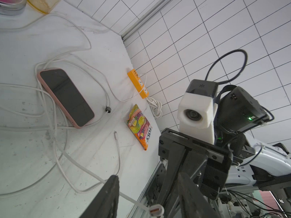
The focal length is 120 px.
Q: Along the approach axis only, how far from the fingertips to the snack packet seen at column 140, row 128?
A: 36.8 centimetres
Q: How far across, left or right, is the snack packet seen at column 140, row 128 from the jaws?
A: 0.9 centimetres to the left
